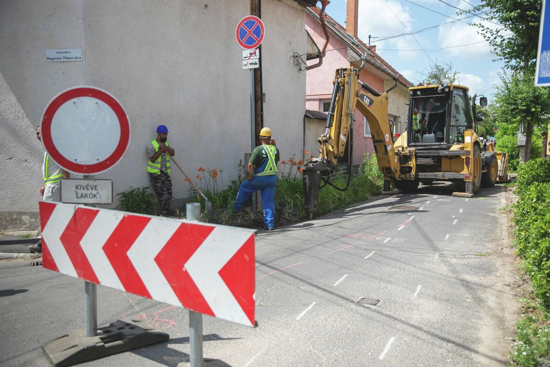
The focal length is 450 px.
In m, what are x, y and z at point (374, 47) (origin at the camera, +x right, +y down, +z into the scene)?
(5.87, -8.03, 26.78)

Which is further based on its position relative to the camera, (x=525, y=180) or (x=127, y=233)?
(x=525, y=180)

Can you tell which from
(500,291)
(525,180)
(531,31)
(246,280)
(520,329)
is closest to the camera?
(246,280)

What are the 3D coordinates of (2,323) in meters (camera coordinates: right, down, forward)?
(-2.59, 1.32, 4.32)

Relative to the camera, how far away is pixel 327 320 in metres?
4.38

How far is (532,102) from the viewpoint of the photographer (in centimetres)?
1777

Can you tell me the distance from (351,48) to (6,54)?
44.7ft

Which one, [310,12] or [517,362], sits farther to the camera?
[310,12]

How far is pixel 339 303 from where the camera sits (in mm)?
4828

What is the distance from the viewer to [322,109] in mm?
19938

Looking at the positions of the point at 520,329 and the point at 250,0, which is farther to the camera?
the point at 250,0

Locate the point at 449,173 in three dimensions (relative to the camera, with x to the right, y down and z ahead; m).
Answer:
(5.12, -0.29, 13.33)

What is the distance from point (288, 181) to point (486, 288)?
625 centimetres

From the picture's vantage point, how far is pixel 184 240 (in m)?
2.93

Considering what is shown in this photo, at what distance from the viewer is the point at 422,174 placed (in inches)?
537

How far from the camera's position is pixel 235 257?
2699 mm

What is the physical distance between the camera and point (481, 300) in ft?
16.3

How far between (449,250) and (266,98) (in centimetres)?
716

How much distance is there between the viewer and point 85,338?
3703mm

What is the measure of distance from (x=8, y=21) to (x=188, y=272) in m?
7.56

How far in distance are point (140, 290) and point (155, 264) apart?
11.2 inches

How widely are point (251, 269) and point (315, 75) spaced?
18.0 meters

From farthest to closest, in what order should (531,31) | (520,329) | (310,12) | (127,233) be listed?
(310,12) > (531,31) > (520,329) > (127,233)
